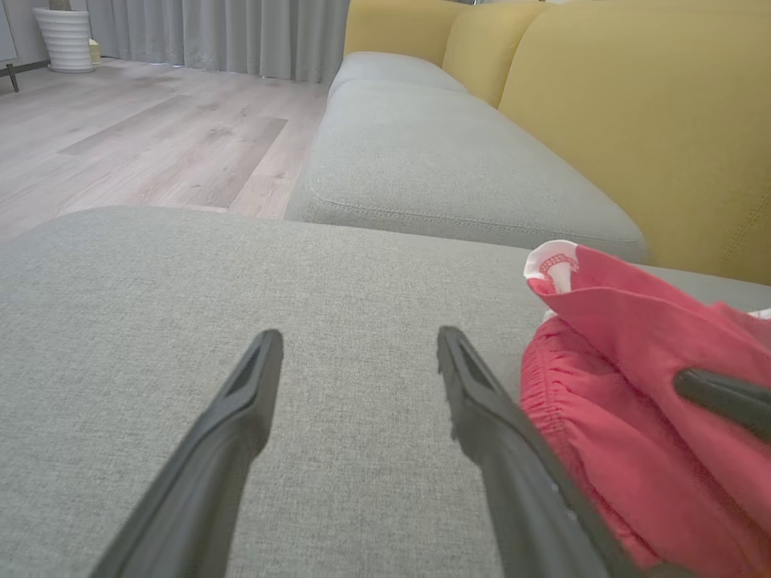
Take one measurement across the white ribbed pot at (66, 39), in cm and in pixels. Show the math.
Real size: about 27.8 cm
Opposite edges: (45, 41), (89, 37)
Apparent size = sqrt((89 - 45)^2 + (41 - 37)^2) = 44 px
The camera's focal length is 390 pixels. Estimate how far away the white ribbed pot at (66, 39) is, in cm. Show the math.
Depth = focal length * real size / apparent size = 390 * 27.8 / 44 = 246.4 cm
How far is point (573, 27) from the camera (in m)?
0.986
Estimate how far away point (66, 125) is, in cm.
168.7
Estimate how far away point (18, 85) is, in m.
2.152
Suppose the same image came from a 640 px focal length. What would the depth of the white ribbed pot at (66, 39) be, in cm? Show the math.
Depth = focal length * real size / apparent size = 640 * 27.8 / 44 = 404.4 cm
